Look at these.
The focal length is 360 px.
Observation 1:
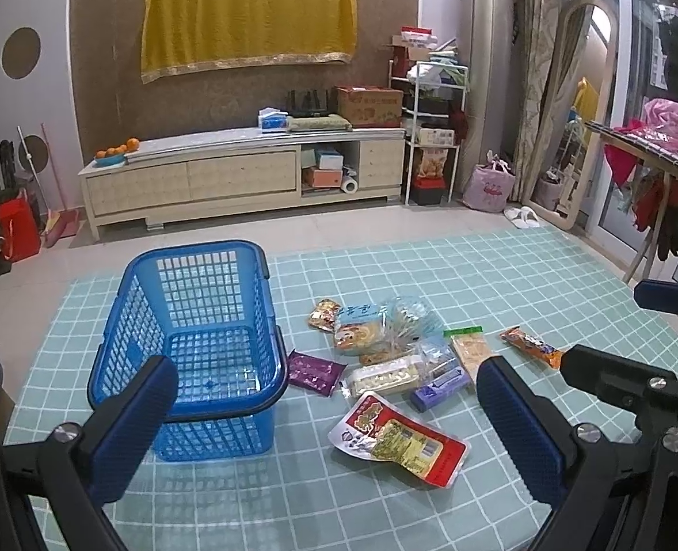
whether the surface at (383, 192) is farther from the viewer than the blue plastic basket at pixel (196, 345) Yep
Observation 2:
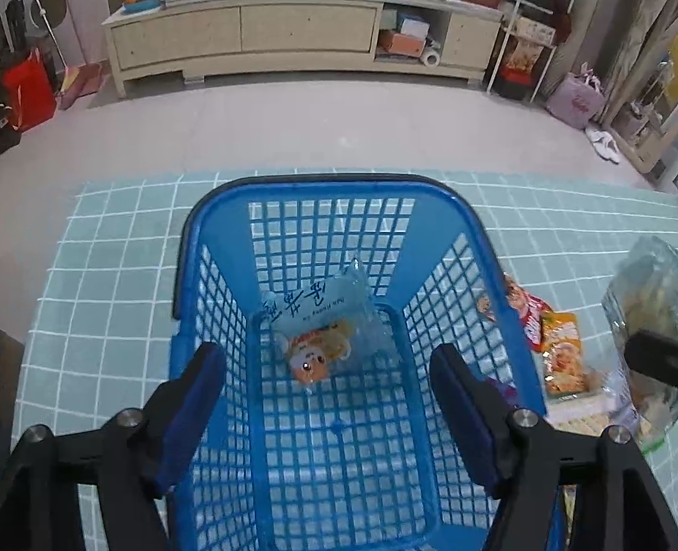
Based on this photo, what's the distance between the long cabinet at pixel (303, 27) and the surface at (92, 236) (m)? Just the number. 1.220
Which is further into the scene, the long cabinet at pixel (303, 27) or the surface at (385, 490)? long cabinet at pixel (303, 27)
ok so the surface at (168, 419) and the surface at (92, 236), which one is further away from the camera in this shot surface at (92, 236)
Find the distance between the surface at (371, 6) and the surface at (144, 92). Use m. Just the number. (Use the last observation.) 1.003
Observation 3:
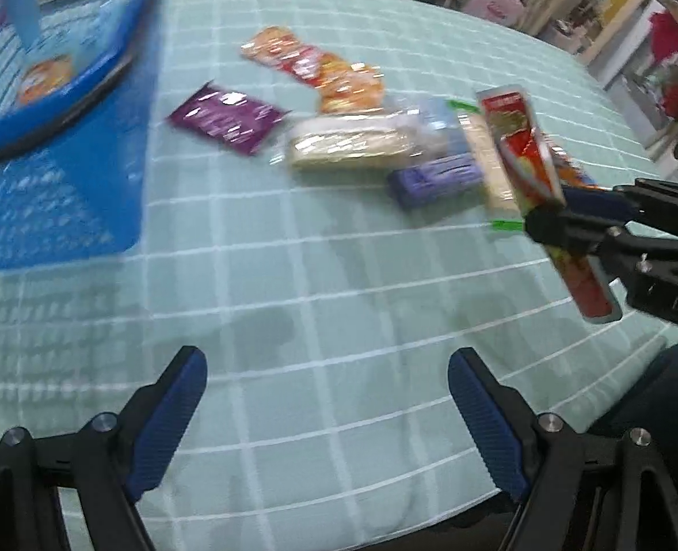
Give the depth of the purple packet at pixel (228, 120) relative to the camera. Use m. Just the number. 0.219
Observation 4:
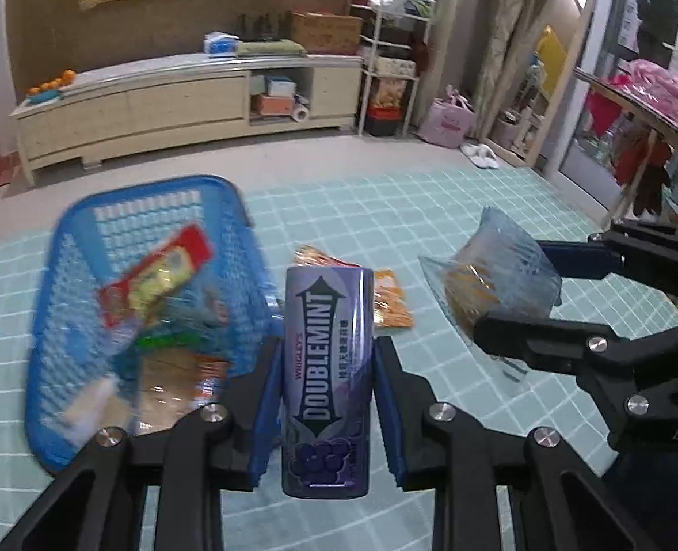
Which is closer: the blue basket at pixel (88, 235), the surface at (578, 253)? surface at (578, 253)
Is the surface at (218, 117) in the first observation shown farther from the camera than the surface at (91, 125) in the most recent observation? Yep
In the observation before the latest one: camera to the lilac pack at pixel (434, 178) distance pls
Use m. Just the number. 0.224
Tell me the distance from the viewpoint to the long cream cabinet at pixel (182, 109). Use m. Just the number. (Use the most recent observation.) 1.287
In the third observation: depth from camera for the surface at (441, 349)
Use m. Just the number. 0.196
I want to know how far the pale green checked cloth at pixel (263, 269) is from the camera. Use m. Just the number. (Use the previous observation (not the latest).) 0.189
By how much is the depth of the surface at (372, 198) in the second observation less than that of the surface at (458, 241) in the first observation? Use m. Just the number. 0.497
